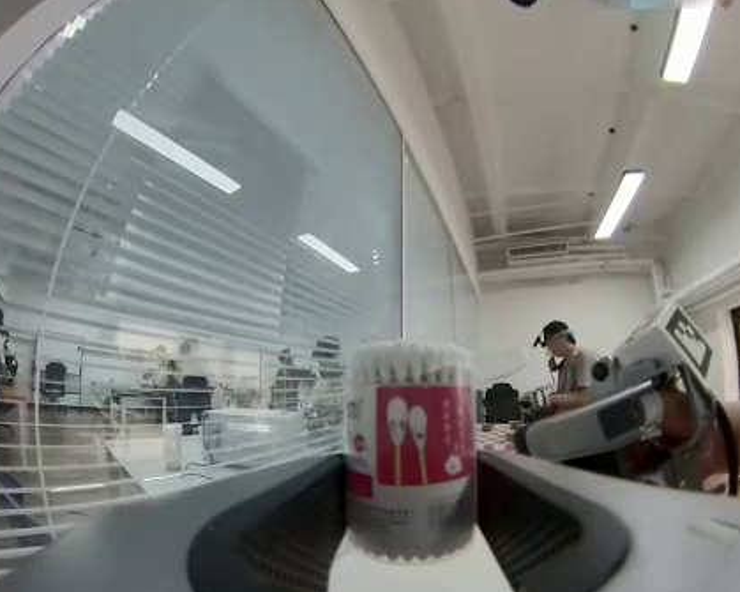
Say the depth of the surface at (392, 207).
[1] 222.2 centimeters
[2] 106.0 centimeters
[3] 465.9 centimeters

2

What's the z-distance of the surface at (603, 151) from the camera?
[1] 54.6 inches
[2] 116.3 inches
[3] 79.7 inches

3

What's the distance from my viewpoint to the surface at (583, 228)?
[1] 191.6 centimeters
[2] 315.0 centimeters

2

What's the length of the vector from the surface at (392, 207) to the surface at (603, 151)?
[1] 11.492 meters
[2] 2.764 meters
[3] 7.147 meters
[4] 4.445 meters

2

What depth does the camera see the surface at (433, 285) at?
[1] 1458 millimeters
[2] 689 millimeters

1

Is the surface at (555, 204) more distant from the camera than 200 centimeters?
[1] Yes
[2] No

1

